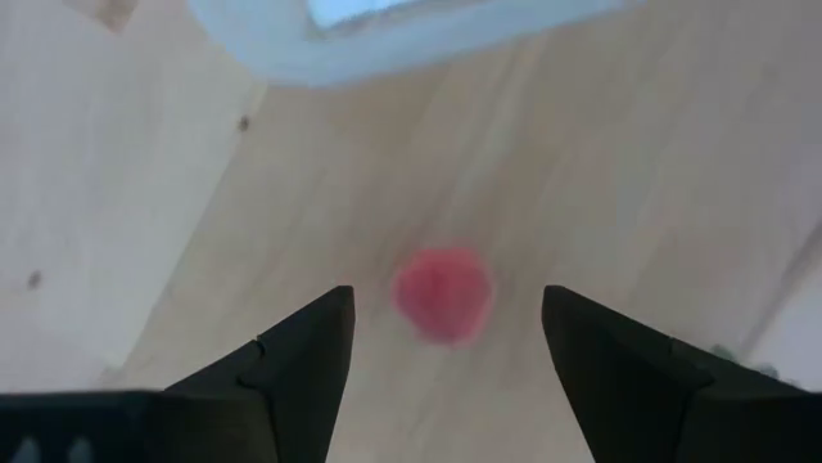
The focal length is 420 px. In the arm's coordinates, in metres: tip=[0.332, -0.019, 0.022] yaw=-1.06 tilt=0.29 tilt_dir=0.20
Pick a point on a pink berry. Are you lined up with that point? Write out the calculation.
Pink berry: pixel (441, 286)
Going straight down, the gripper lands at: (437, 285)
Error right in the image ~ 0.002 m
Error up in the image ~ 0.000 m
Image right, in the arm's axes = (cos(yaw), sin(yaw)) = (cos(-1.06), sin(-1.06)) = (0.489, -0.872)
Image up, in the arm's axes = (-sin(yaw), cos(yaw)) = (0.872, 0.489)
Move = error right * image right + error up * image up = 0.002 * (0.489, -0.872) + 0.000 * (0.872, 0.489) = (0.001, -0.002) m
New position = tip + move = (0.332, -0.019) + (0.001, -0.002) = (0.333, -0.021) m
Distance to move = sqrt(0.001**2 + (-0.002)**2) = 0.002 m
Lined up (within 0.02 m)? 0.002 < 0.02, so yes
